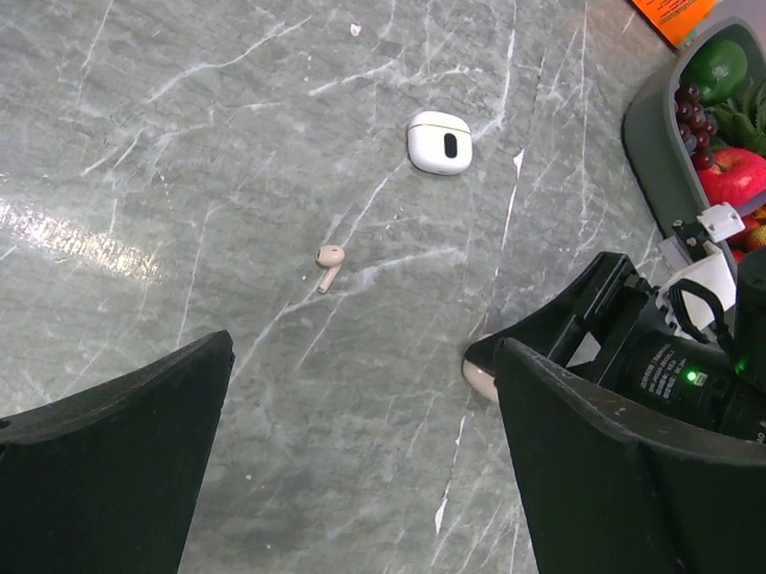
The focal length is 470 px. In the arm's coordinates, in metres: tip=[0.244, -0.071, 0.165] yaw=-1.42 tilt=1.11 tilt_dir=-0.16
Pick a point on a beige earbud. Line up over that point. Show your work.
Beige earbud: at (329, 257)
Going straight down, the gripper lands at: (236, 348)
Gap right in the picture ≈ 0.056 m
Gap up in the picture ≈ 0.060 m
Picture right, in the arm's axes = (cos(yaw), sin(yaw)) = (cos(-1.42), sin(-1.42)) = (0.150, -0.989)
Picture up, in the arm's axes = (-sin(yaw), cos(yaw)) = (0.989, 0.150)
Move = gap right * picture right + gap up * picture up = 0.056 * (0.150, -0.989) + 0.060 * (0.989, 0.150) = (0.068, -0.046) m
New position = tip + move = (0.244, -0.071) + (0.068, -0.046) = (0.312, -0.117) m
Length of the move = sqrt(0.068^2 + (-0.046)^2) = 0.082 m
Already lined up (within 0.02 m)? 0.082 >= 0.02, so no
